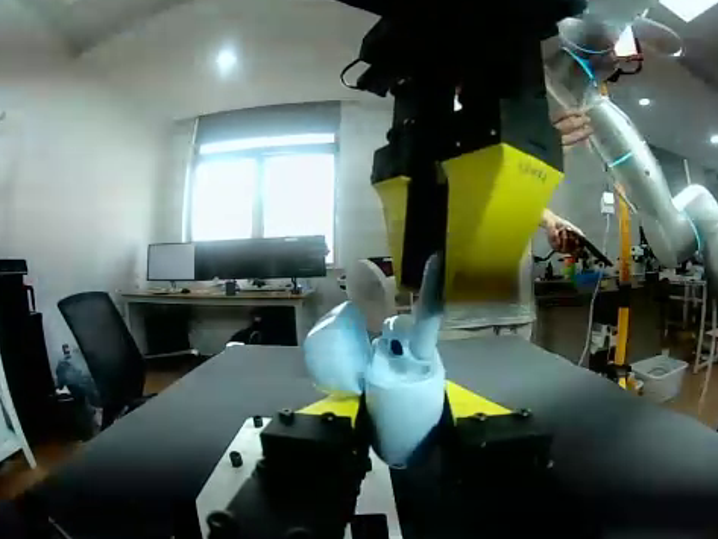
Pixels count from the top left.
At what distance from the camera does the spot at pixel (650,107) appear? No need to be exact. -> 6 ft.
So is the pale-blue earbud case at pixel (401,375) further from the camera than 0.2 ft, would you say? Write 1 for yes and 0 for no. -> 1
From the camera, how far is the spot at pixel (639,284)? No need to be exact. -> 5 ft.
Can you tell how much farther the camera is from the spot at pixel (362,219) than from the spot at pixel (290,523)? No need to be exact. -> 9 ft.
